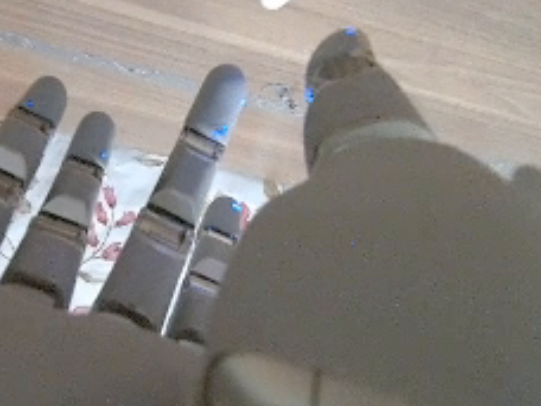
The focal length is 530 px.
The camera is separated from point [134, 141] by 0.522 m.
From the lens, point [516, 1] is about 0.192 m away.
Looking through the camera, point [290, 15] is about 0.216 m away.
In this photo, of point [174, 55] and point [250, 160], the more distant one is point [250, 160].
